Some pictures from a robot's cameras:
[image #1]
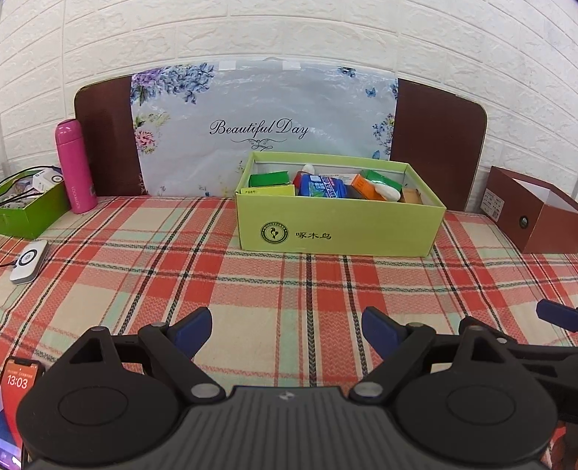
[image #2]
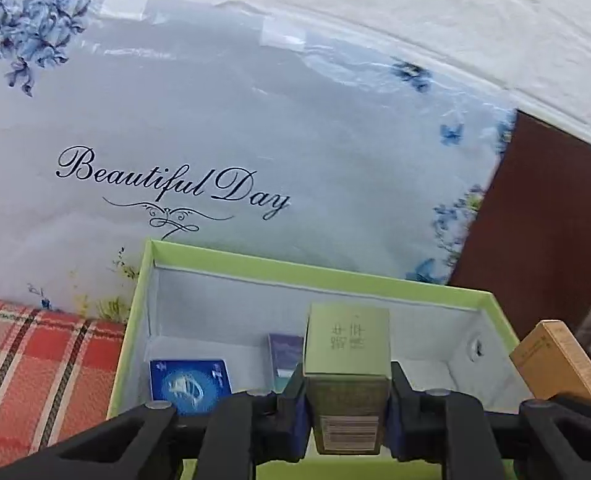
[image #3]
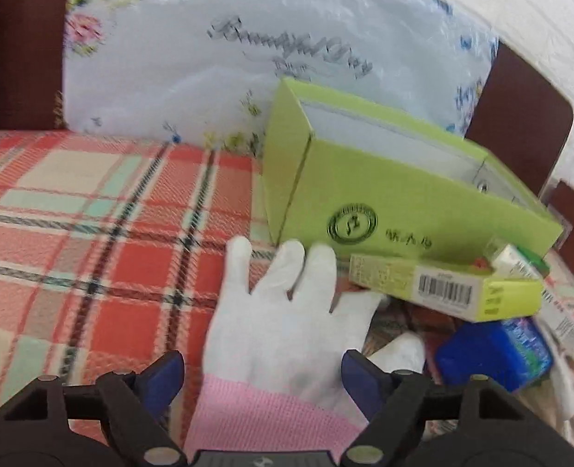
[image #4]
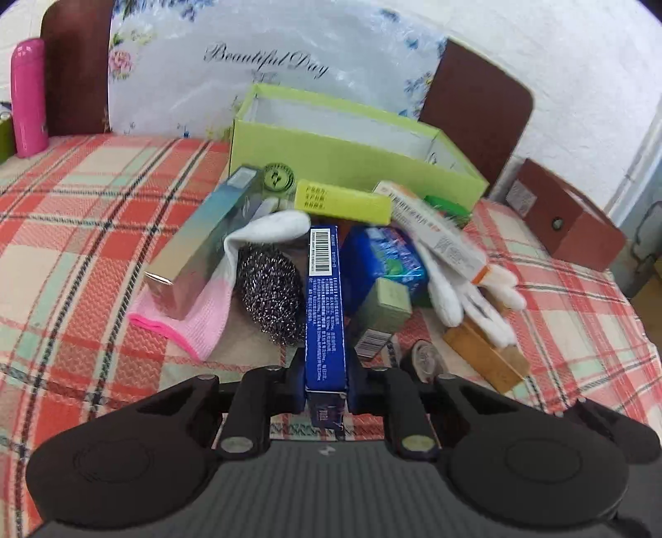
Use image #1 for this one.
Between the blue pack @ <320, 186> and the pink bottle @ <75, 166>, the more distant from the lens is the pink bottle.
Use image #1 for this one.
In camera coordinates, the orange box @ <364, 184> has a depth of 35.3 cm.
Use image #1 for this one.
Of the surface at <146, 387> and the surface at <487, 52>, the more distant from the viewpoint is the surface at <487, 52>.
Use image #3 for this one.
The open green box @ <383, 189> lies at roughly 21.7 cm from the camera.
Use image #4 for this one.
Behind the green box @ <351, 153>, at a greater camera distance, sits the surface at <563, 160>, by 22.4 cm.
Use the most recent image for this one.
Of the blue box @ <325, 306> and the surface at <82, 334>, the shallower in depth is the blue box @ <325, 306>.
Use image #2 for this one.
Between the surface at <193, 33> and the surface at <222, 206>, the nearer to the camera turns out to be the surface at <193, 33>.
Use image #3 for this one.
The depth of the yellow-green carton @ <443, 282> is 15.3 cm.
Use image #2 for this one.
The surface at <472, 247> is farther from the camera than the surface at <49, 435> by 12.4 cm.
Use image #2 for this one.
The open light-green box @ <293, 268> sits 32.7 cm from the camera.
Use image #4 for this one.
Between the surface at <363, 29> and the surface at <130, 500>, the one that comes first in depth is the surface at <130, 500>.
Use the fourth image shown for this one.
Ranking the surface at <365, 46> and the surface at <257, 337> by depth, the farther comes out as the surface at <365, 46>.
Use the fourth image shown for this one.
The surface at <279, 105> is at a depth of 36.0 cm.
